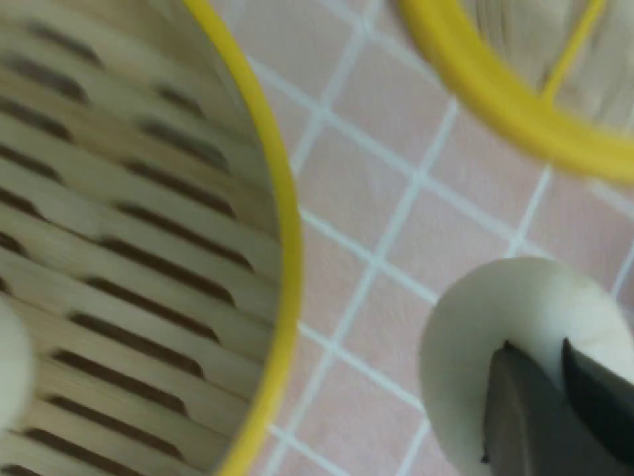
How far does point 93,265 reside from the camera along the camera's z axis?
0.685 ft

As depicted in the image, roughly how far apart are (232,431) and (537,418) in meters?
0.143

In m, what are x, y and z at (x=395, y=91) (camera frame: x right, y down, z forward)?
(0.033, -0.062, 0.255)

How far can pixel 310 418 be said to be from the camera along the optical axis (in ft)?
0.790

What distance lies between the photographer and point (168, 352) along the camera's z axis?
0.212 meters

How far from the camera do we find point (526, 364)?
101 mm

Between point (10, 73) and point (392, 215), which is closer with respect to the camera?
point (10, 73)

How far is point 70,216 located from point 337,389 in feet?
0.402

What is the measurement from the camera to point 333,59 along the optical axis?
253 mm

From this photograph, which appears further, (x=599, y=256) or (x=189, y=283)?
(x=599, y=256)

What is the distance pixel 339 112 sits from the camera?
0.252m

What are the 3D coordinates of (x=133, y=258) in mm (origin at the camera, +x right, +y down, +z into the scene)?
(-66, 7, 213)

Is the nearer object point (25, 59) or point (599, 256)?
point (25, 59)

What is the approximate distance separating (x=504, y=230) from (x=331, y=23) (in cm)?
11.4

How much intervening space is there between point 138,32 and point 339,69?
0.083 metres

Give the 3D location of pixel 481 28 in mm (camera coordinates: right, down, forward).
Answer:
(66, -84, 245)

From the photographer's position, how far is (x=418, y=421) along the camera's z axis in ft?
0.808

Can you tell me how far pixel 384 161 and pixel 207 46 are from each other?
89mm

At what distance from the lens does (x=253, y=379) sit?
0.210 meters

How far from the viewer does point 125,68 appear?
21.3cm

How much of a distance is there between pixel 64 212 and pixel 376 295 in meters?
0.125
